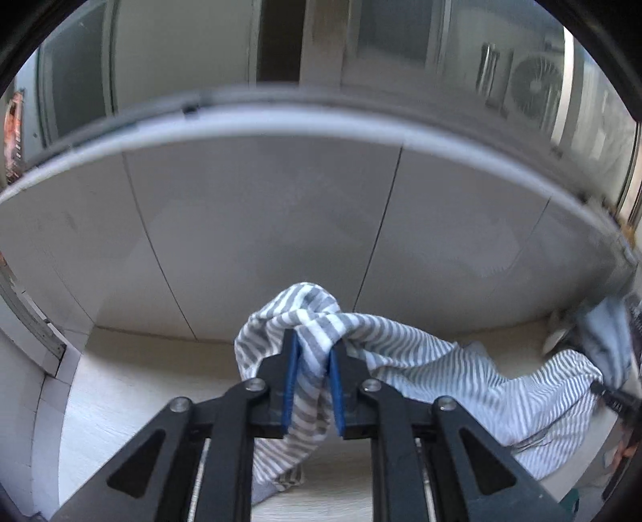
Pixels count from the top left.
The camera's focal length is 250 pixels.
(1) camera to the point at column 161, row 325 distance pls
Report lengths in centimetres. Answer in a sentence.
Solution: Relative to the camera, the point at column 161, row 325 sits at a depth of 28.2 cm.
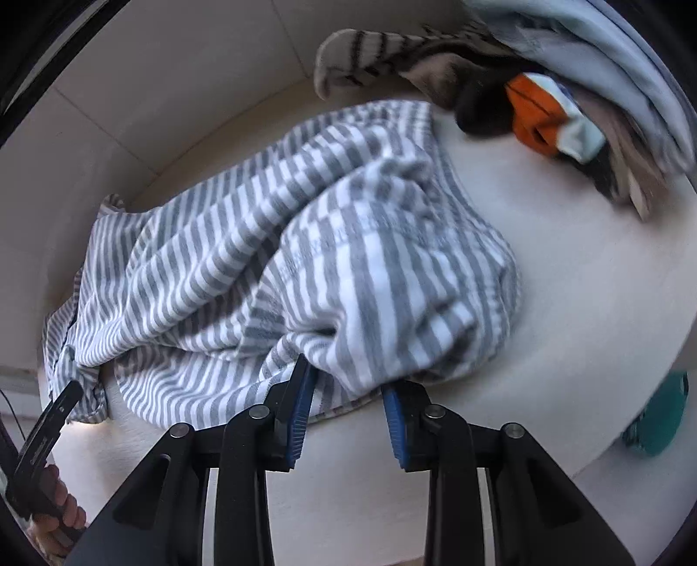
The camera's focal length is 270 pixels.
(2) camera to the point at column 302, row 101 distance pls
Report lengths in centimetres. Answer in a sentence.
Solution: Relative to the camera, the point at column 302, row 101 sits at a depth of 21.8 cm.
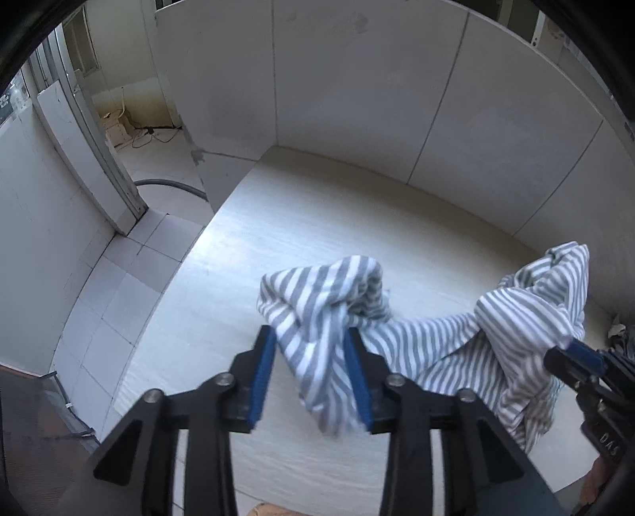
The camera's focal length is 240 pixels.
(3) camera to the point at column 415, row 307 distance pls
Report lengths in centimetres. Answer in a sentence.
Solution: Relative to the camera, the point at column 415, row 307 sits at a depth of 26.8 cm.
